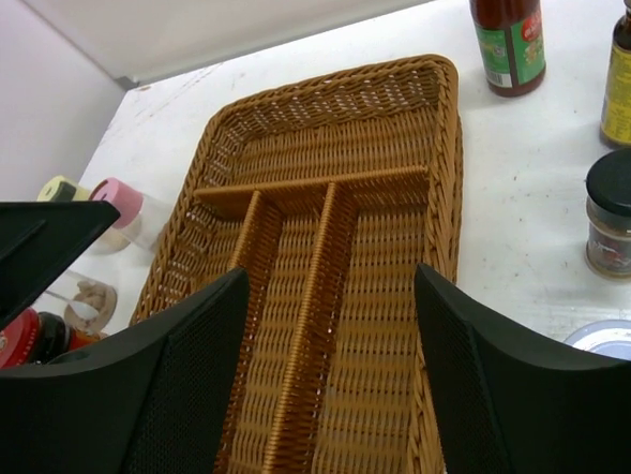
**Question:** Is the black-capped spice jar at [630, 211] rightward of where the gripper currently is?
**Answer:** yes

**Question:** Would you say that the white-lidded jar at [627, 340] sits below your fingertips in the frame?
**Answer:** yes

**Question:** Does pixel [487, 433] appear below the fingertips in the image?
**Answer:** yes

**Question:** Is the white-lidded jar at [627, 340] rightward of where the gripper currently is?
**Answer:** yes

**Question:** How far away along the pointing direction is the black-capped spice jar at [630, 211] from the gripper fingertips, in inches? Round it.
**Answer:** around 2 in

